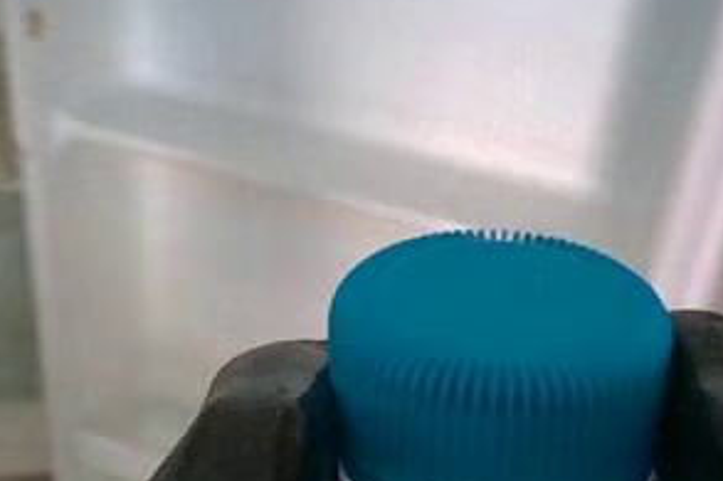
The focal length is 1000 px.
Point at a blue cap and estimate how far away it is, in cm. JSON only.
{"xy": [494, 356], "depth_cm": 7.9}
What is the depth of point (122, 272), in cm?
64.2
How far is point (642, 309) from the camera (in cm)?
8.7
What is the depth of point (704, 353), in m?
0.083
